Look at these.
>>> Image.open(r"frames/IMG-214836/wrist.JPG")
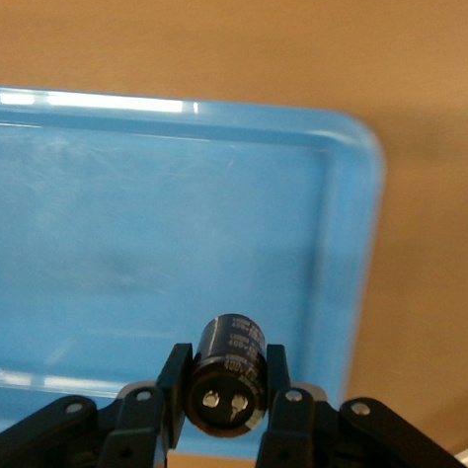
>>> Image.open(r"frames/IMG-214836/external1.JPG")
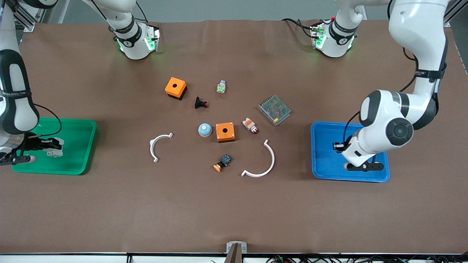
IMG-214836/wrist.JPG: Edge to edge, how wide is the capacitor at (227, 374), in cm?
Around 2.7cm across.
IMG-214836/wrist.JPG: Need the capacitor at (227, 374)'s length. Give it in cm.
Roughly 4.9cm at its longest.
